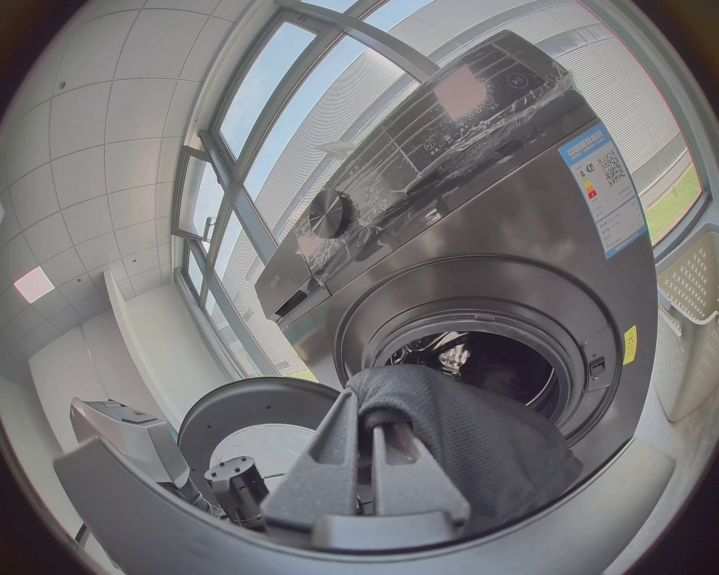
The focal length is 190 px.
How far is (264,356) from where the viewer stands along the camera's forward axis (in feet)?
7.663

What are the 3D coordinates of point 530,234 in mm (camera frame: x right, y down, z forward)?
(151, -47, 136)

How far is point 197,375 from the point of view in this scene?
2.508m

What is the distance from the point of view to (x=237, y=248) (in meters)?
1.778

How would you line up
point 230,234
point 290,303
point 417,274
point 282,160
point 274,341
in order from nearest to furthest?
point 417,274 → point 290,303 → point 282,160 → point 230,234 → point 274,341

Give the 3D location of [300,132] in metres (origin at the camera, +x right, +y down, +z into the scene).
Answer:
(-0.384, -0.995, 1.022)

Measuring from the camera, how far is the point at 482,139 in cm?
11.9

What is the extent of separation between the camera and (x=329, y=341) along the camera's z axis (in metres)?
0.332

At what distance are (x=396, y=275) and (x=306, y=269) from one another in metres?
0.132

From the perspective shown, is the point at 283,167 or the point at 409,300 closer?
the point at 409,300

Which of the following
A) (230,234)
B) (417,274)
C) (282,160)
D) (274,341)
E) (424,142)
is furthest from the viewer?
(274,341)

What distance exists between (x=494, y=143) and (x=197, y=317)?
166.13 inches

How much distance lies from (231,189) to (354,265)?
69.11 inches

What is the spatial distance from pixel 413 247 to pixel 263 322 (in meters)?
2.202

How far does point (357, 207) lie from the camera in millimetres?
205

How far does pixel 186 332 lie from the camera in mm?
2690

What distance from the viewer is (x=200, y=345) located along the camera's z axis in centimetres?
280.1

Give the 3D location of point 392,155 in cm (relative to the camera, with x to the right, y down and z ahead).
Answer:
(3.2, -12.9, 16.8)

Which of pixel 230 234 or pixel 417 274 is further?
pixel 230 234

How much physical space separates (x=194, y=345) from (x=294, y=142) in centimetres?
359.9

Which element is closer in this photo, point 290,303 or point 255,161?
point 290,303

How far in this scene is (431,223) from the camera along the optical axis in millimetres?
177

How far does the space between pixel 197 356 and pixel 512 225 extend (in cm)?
410.9
